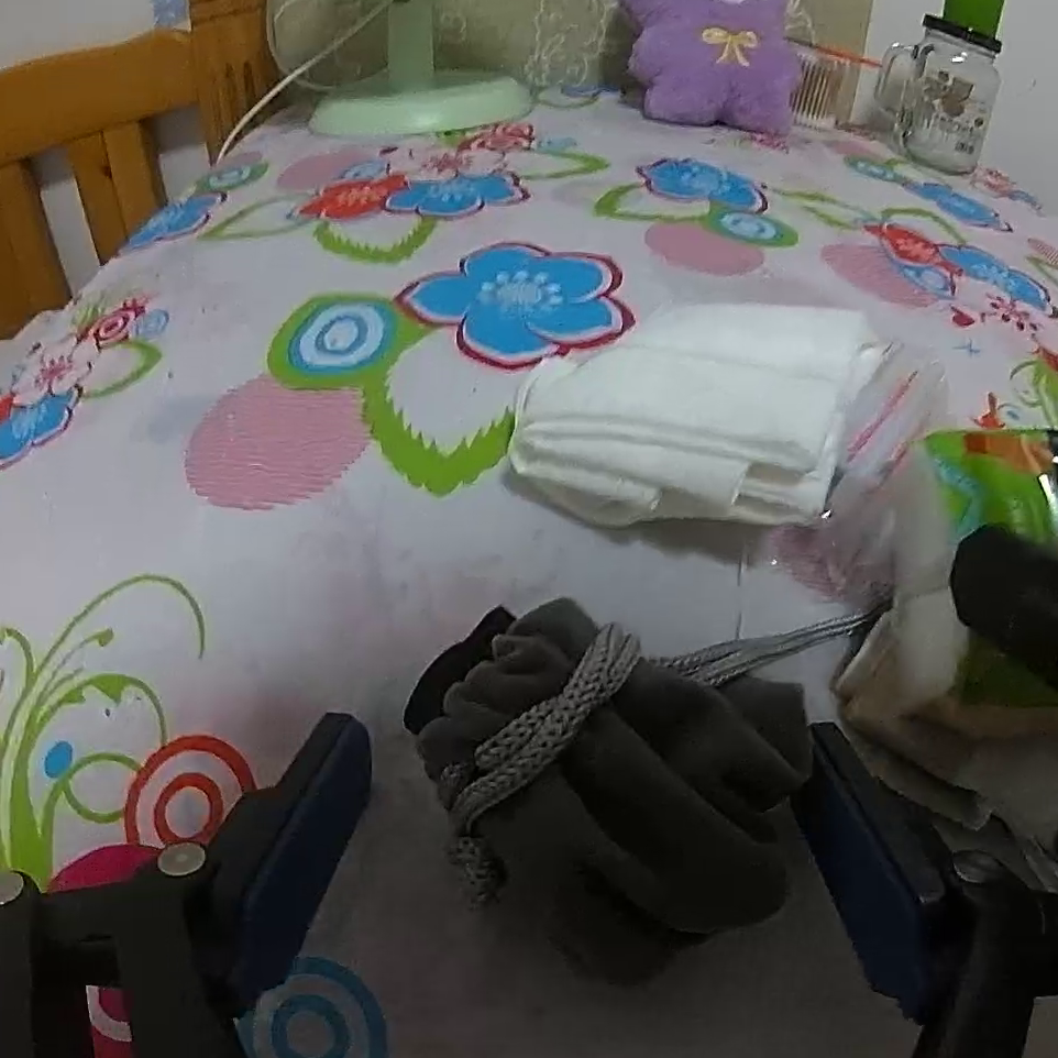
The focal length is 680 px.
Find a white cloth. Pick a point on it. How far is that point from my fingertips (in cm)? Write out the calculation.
Where the fingertips would meet: at (576, 722), depth ≈ 13.1 cm
White cloth: at (719, 409), depth ≈ 13.3 cm
Forward = object depth − fingertip depth = 13.3 − 13.1 = 0.2 cm
Right of the fingertips ≈ 2.9 cm
Down from the fingertips ≈ -6.2 cm
Straight-line distance = √(forward² + right² + down²) = √(0.2² + 2.9² + (-6.2)²) = 6.8 cm
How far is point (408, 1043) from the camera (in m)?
0.086
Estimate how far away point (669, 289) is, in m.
0.243
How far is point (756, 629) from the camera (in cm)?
14.5
